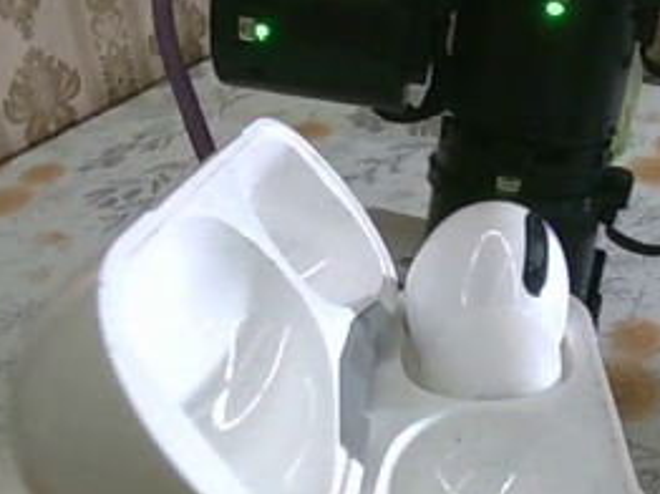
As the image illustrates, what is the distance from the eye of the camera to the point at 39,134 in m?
0.730

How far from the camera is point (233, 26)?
290 mm

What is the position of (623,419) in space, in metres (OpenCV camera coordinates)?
(0.125, 0.074, 0.409)

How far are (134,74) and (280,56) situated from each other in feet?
1.724

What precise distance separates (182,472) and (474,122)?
0.243 meters

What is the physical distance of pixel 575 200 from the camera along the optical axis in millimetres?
292

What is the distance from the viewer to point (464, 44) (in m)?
0.290

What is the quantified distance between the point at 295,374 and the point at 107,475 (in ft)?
0.056

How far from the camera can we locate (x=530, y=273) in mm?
85

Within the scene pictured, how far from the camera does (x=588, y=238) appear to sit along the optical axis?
301mm

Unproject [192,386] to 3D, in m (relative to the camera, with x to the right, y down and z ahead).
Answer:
(-0.009, 0.009, 0.066)

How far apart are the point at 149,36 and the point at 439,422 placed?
0.756 meters

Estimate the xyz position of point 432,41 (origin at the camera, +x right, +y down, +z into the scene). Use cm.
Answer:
(3.1, -6.1, 29.0)

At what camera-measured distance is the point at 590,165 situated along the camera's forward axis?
290 millimetres

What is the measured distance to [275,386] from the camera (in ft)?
0.236

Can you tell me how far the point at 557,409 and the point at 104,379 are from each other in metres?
0.037

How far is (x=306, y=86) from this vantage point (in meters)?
0.296

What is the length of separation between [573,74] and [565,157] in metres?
0.026
